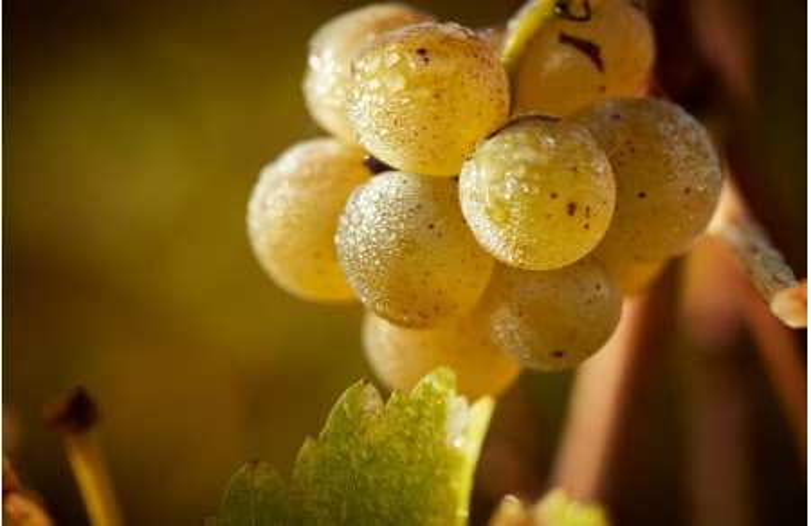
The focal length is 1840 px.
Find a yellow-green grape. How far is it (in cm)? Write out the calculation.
Position in the image: (655, 177)
Edges: (642, 99), (667, 256)
Apparent span = sqrt((667 - 642)^2 + (256 - 99)^2) = 159 px
Physical span ≈ 1.4 cm
Distance = focal length * physical span / apparent span = 1840 * 1.4 / 159 = 16.2 cm
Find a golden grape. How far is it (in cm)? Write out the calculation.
Position in the image: (305, 217)
Edges: (294, 292), (316, 139)
Apparent span = sqrt((316 - 294)^2 + (292 - 139)^2) = 155 px
Physical span ≈ 1.4 cm
Distance = focal length * physical span / apparent span = 1840 * 1.4 / 155 = 16.6 cm
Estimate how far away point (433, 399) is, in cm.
15.5
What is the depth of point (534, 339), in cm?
15.9
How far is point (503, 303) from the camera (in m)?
0.16
